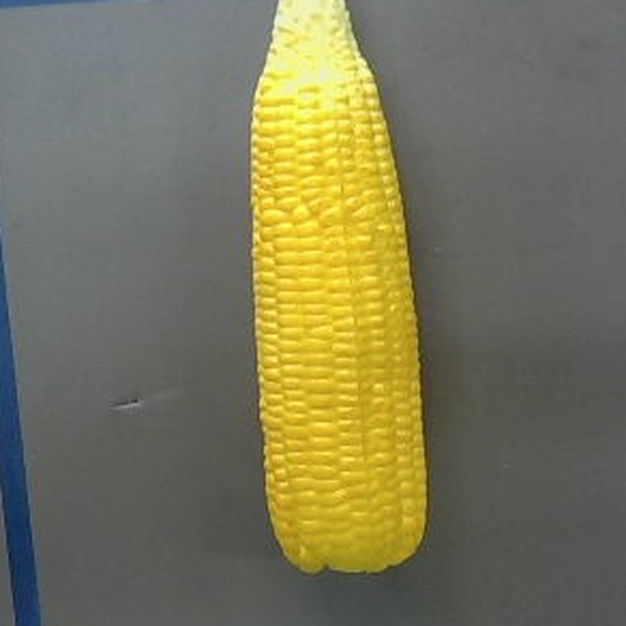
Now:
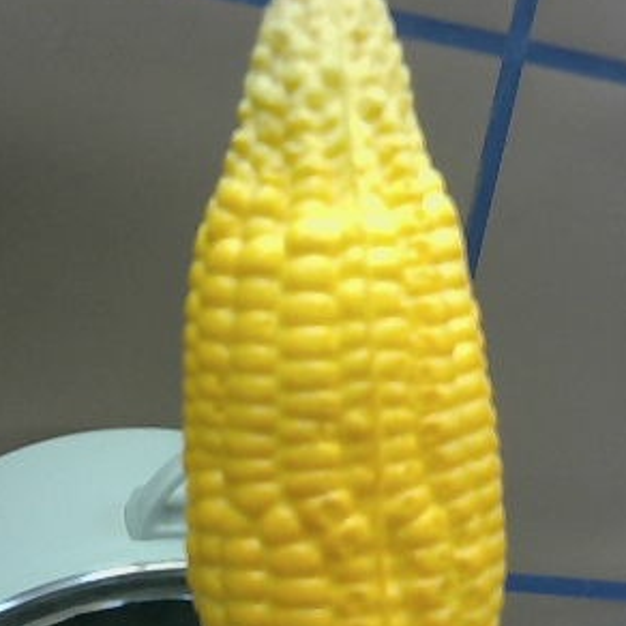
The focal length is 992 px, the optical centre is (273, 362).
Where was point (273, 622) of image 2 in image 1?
moved
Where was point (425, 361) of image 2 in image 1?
moved
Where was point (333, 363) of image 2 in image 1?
moved
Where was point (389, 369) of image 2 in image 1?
moved
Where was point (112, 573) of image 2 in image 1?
out of view
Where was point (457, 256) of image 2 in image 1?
moved
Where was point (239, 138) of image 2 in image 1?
moved
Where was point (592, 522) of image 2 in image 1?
out of view
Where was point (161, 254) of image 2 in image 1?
out of view
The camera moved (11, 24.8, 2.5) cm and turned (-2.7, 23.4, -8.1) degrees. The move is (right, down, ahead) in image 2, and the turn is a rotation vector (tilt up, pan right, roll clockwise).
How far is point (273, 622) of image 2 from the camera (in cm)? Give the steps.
Match in image 1: it moved, so can't triangulate
Depth ≈ 12.9 cm
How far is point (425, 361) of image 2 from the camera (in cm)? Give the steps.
Match in image 1: it moved, so can't triangulate
Depth ≈ 12.7 cm
